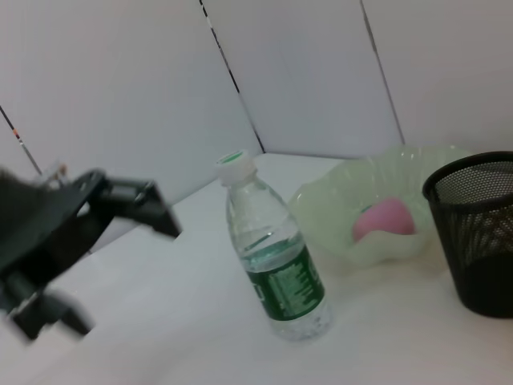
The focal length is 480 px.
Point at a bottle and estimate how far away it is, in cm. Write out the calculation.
Pixel: (276, 257)
Opposite edges: (227, 154), (311, 337)
Apparent size = sqrt((311 - 227)^2 + (337 - 154)^2) = 201 px
Actual size: about 17.8 cm
Depth = focal length * actual size / apparent size = 480 * 17.8 / 201 = 42.5 cm
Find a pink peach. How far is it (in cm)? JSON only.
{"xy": [385, 219], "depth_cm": 48.6}
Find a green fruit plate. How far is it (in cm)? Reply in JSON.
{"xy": [329, 212], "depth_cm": 59.3}
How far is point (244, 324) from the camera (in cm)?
49.6
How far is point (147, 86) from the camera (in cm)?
90.1
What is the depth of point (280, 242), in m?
0.41
